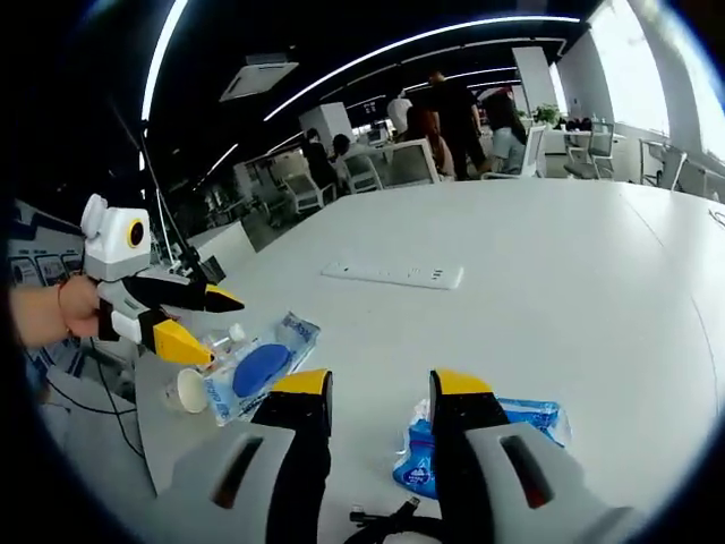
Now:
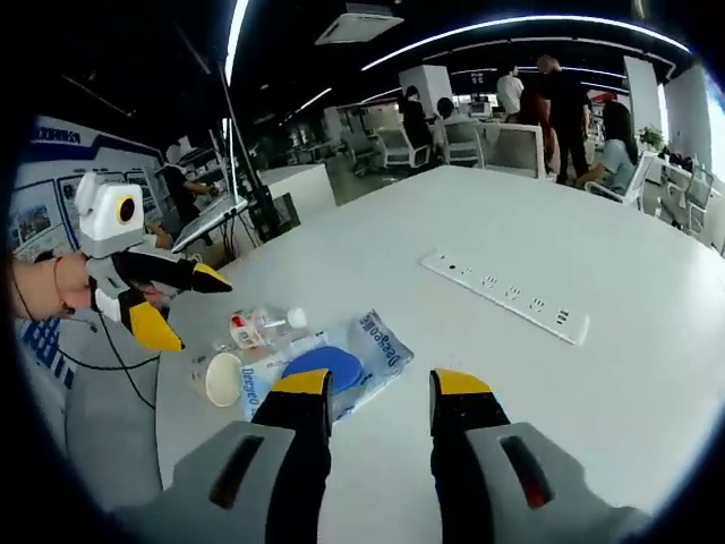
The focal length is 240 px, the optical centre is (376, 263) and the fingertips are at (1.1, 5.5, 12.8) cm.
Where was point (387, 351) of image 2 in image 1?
[302, 333]
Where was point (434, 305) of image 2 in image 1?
[334, 296]
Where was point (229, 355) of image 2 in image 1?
[192, 371]
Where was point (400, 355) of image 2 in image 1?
[311, 332]
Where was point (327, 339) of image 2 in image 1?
[261, 341]
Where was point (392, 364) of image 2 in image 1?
[307, 340]
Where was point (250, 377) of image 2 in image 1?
[211, 385]
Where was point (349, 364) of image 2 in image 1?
[279, 351]
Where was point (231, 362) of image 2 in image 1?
[194, 376]
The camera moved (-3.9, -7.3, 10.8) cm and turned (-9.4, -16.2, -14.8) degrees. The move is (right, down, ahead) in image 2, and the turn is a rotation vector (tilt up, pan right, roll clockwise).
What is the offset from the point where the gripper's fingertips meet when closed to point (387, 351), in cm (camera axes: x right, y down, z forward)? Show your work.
Same point in image 1: (302, 333)
Lens distortion: small
Corrected for the turn = (302, 333) rotated by (9.4, 16.2, 14.8) degrees = (363, 279)
Shift in y = 279 - 351 = -72 px
Pixels from centre = 279 - 263 = 16 px
Depth = (focal length * move down - pixels from centre * move ahead) / shift = (240 * (-7.3) - 16 * 10.8) / (-72) = (-1752 - 172.8) / (-72) = -1924.8 / (-72) = 26.7 cm
Right of the camera ≈ 1.2 cm
Down from the camera ≈ 10.2 cm
From the fingertips = (right, down, depth) - fingertips = (1.2, 10.2, 26.7) - (1.1, 5.5, 12.8) = (0.1, 4.7, 13.9) cm
Between the fingers? no
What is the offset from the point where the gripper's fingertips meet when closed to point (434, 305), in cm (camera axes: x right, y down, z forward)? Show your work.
Same point in image 1: (334, 296)
Lens distortion: small
Corrected for the turn = (334, 296) rotated by (9.4, 16.2, 14.8) degrees = (400, 254)
Shift in y = 254 - 305 = -51 px
Pixels from centre = 254 - 263 = -9 px
Depth = (focal length * move down - pixels from centre * move ahead) / shift = (240 * (-7.3) - (-9) * 10.8) / (-51) = (-1752 - (-97.2)) / (-51) = -1654.8 / (-51) = 32.4 cm
Right of the camera ≈ 8.1 cm
Down from the camera ≈ 5.8 cm
From the fingertips = (right, down, depth) - fingertips = (8.1, 5.8, 32.4) - (1.1, 5.5, 12.8) = (7.0, 0.3, 19.6) cm
Between the fingers? no
